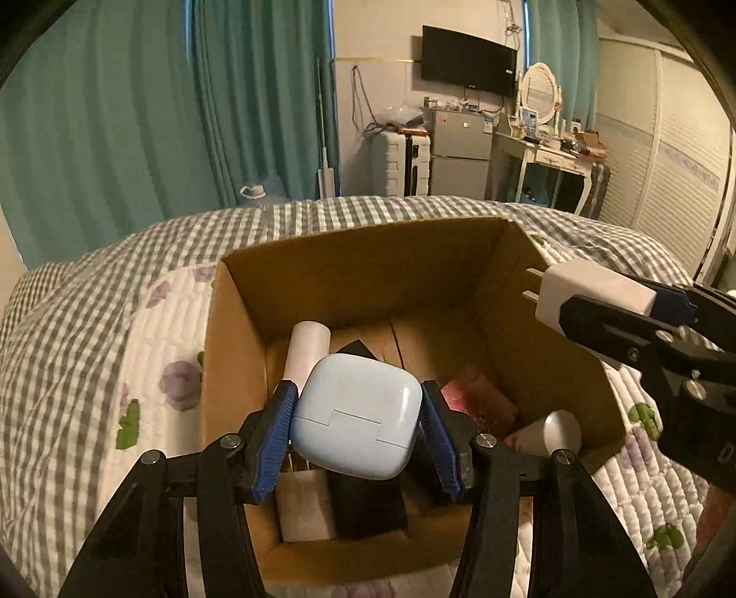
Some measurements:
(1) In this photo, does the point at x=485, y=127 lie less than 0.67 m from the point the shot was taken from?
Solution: No
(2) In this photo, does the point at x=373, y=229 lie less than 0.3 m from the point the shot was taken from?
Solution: Yes
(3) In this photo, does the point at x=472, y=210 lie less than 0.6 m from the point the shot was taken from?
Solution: Yes
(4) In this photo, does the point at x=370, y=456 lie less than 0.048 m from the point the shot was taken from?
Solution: No
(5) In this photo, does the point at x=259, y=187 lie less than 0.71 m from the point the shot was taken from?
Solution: No
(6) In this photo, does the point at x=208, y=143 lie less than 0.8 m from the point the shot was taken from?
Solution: No
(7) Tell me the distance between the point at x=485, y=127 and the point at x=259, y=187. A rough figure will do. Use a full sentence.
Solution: The actual distance between the point at x=485, y=127 and the point at x=259, y=187 is close to 1.4 m.
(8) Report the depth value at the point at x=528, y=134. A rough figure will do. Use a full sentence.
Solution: Relative to the camera, the point at x=528, y=134 sits at a depth of 1.4 m.
